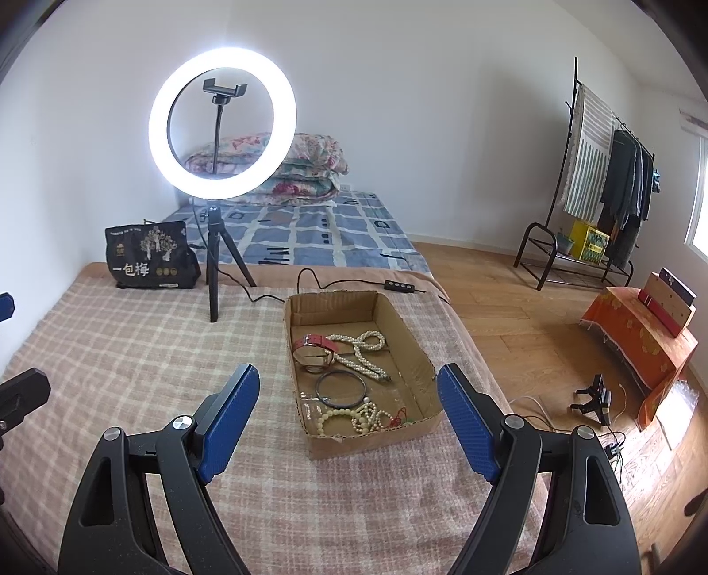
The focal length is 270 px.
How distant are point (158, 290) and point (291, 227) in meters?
0.53

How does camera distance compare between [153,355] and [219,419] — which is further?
[153,355]

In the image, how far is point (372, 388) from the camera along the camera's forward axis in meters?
0.36

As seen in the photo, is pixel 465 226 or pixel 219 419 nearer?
pixel 219 419

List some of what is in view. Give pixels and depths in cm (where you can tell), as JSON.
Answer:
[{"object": "shallow cardboard box", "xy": [398, 327], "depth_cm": 41.1}, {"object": "red strap", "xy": [317, 343], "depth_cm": 35.1}, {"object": "dark bangle", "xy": [341, 388]}, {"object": "black printed bag", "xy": [148, 261], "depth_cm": 46.6}, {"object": "tripod", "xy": [215, 283], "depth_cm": 44.9}, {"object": "white pearl necklace", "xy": [359, 365]}]

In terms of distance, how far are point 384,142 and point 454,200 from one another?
60.8 cm

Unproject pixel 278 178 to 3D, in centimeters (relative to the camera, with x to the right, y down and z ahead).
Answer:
(-29.7, -49.7, 106.8)

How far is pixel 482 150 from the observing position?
145.6 cm

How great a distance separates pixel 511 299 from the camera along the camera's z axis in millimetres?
1297

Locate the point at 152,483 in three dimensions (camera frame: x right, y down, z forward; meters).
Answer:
(-0.222, 0.215, 0.190)

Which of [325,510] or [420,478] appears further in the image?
[420,478]

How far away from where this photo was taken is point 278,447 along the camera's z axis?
0.27 m

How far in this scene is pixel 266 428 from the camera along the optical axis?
291mm

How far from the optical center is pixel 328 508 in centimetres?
21.9

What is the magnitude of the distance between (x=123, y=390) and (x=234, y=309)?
25.7 cm

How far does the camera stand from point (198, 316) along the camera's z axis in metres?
0.45

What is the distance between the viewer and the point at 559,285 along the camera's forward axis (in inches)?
60.89

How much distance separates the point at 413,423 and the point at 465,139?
175.3 cm
